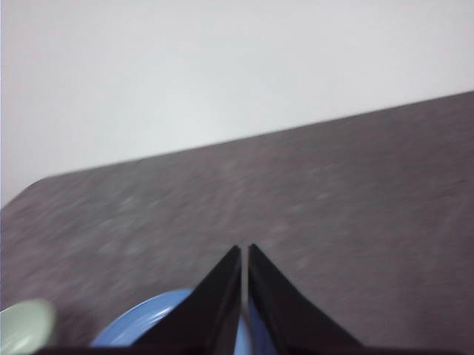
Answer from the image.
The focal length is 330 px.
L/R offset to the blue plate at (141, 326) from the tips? 12.3 cm left
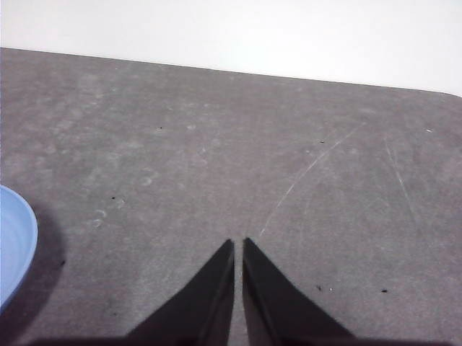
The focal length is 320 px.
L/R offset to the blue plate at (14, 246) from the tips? 17.1 cm left
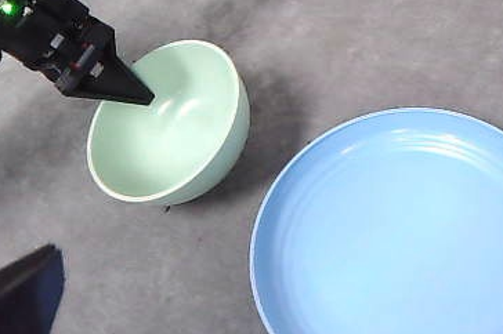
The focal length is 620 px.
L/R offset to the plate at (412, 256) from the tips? 7.7 cm right
